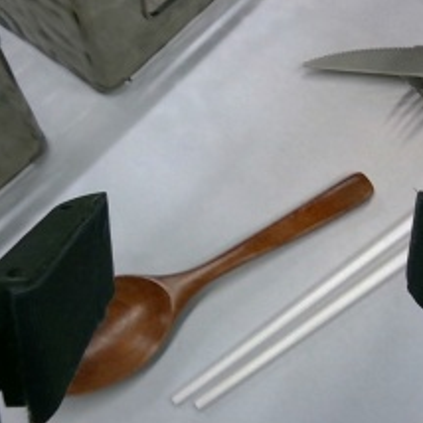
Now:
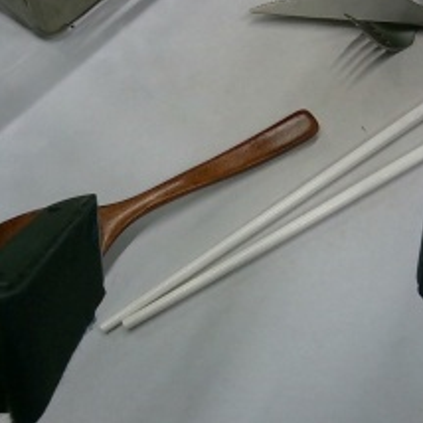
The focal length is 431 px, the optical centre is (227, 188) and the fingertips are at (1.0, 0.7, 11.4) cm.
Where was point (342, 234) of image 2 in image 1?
[396, 300]
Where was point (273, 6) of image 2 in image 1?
[326, 61]
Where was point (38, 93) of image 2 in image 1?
[99, 151]
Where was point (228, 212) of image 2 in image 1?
[288, 278]
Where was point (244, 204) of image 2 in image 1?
[303, 270]
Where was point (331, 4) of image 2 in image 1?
[382, 59]
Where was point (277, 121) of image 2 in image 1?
[333, 184]
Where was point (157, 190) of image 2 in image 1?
[221, 258]
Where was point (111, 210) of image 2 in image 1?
[179, 279]
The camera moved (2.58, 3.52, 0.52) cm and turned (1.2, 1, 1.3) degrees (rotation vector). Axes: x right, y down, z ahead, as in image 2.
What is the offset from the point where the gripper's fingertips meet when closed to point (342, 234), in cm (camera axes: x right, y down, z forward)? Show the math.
In image 1: (396, 300)
Lens distortion: small
Without the rotation = (396, 300) rotated by (-1.2, -1, -1.3) degrees = (391, 305)
Disparity in y = 305 − 234 = 71 px
Pixels from centre = 305 − 188 = 117 px
Depth = (focal length × move down − pixels from centre × move ahead) ÷ disparity = (431 × 3.52 − 117 × 0.52) ÷ 71 = (1517.12 − 60.84) ÷ 71 = 1456.28 ÷ 71 = 20.5 cm
Right of the camera = (x − centre x) × depth ÷ focal length = (342 − 227) × 20.5 ÷ 431 = 5.5 cm
Down from the camera = (y − centre y) × depth ÷ focal length = (234 − 188) × 20.5 ÷ 431 = 2.2 cm
From the fingertips = (right, down, depth) − fingertips = (5.5, 2.2, 20.5) − (1.0, 0.7, 11.4) = (4.5, 1.5, 9.1) cm
Would closing now pinch that exact spot? no
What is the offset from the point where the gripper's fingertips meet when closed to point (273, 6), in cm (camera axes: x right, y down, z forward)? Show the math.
In image 1: (326, 61)
Lens distortion: small
Without the rotation = (326, 61) rotated by (-1.2, -1, -1.3) degrees = (315, 69)
Disparity in y = 69 − 6 = 63 px
Pixels from centre = 69 − 188 = -119 px
Depth = (focal length × move down − pixels from centre × move ahead) ÷ disparity = (431 × 3.52 − (-119) × 0.52) ÷ 63 = (1517.12 − (-61.88)) ÷ 63 = 1579 ÷ 63 = 25.1 cm
Right of the camera = (x − centre x) × depth ÷ focal length = (273 − 227) × 25.1 ÷ 431 = 2.7 cm
Down from the camera = (y − centre y) × depth ÷ focal length = (6 − 188) × 25.1 ÷ 431 = -10.6 cm
From the fingertips = (right, down, depth) − fingertips = (2.7, -10.6, 25.1) − (1.0, 0.7, 11.4) = (1.7, -11.3, 13.7) cm
Would closing now pinch that exact spot? no
